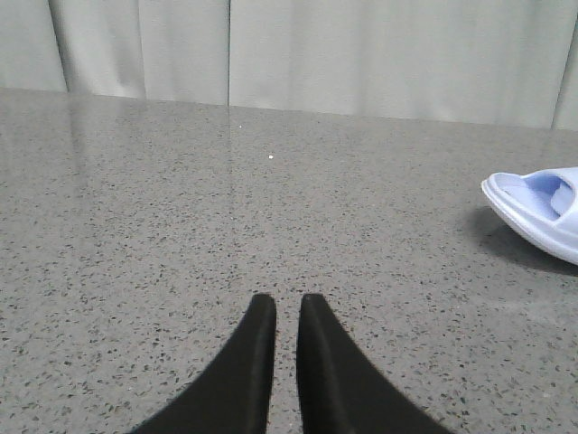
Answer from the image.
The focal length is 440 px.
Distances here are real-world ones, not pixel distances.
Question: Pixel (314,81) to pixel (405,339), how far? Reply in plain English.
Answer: It's about 446 mm.

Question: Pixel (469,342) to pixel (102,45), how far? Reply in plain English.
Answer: It's about 600 mm.

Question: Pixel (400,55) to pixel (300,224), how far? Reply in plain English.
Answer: It's about 363 mm.

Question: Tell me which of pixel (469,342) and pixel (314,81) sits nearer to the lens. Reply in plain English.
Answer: It looks like pixel (469,342) is nearer.

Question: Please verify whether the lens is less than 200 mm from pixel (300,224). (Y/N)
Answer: N

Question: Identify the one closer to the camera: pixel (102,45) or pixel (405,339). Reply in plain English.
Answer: Pixel (405,339) is nearer the lens.

